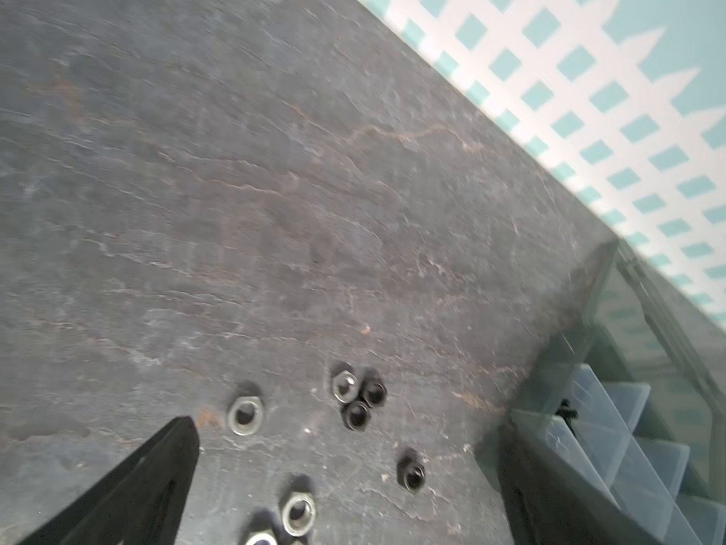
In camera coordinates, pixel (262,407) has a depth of 22cm.
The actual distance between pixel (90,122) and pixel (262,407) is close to 24cm.
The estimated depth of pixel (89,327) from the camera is 19cm.
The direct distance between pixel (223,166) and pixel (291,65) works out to 14cm.
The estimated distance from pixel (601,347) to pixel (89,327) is 48cm.
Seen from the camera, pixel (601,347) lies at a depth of 36cm.
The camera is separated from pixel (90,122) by 22cm.
